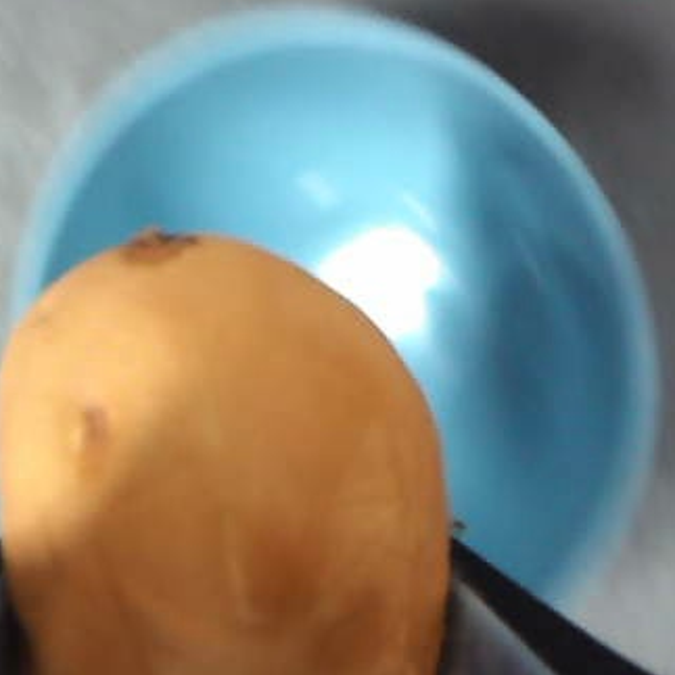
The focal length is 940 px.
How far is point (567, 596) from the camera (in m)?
0.207
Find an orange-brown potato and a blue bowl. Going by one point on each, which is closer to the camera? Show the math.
Orange-brown potato: at (226, 519), depth ~ 9.3 cm
Blue bowl: at (337, 138), depth ~ 20.3 cm
Compare the depths: 9.3 < 20.3
Closer: orange-brown potato
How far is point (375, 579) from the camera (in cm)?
9.8
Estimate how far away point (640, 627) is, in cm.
20.9
